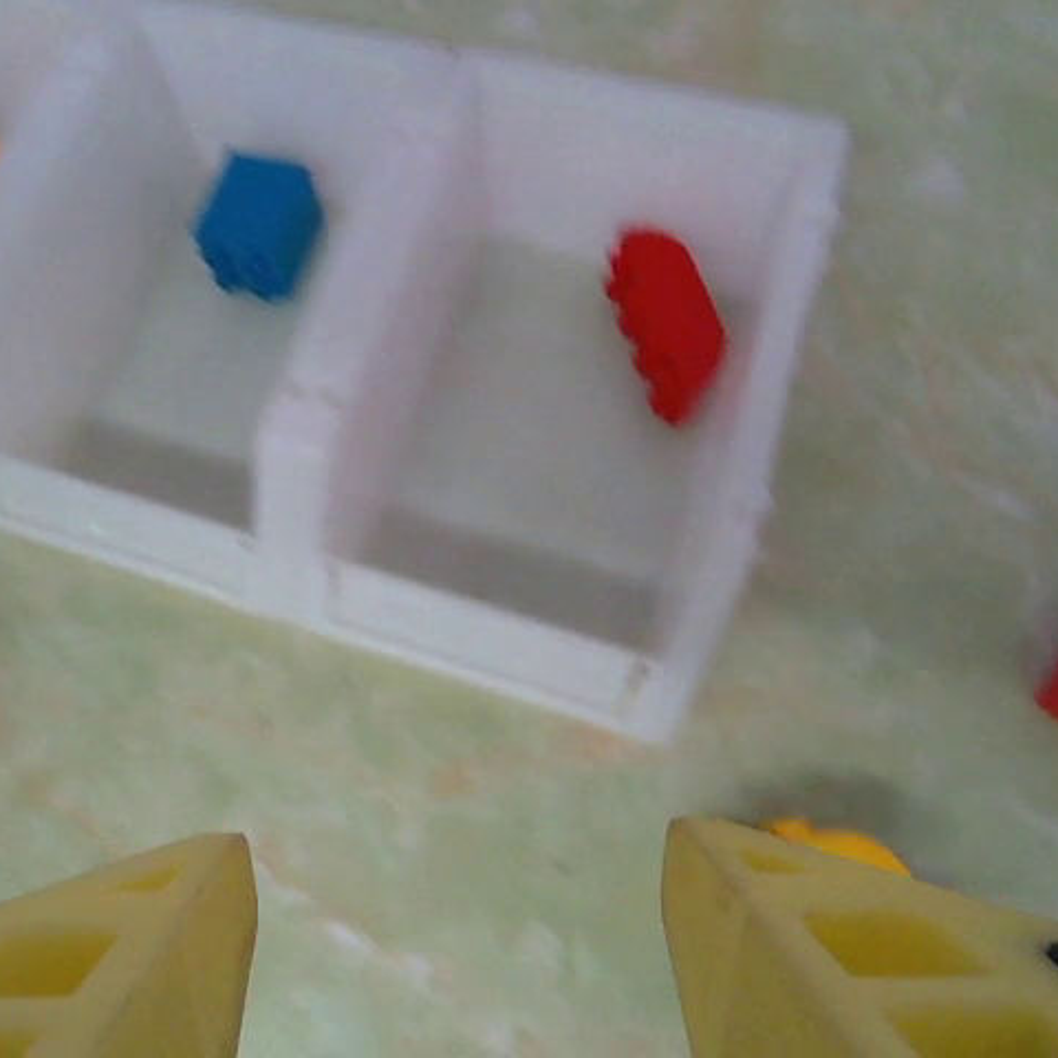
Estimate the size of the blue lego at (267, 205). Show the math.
Physical span ~ 5.1 cm
Endpoints: (229, 289), (288, 160)
Apparent span = sqrt((288 - 229)**2 + (289 - 160)**2) = 142 px
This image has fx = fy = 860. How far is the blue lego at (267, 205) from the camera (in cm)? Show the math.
Depth = focal length * physical span / apparent span = 860 * 5.1 / 142 = 30.9 cm
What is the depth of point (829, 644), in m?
0.277
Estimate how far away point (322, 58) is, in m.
0.274
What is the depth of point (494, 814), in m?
0.272
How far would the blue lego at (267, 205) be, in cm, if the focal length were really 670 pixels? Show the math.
Depth = focal length * physical span / apparent span = 670 * 5.1 / 142 = 24.1 cm
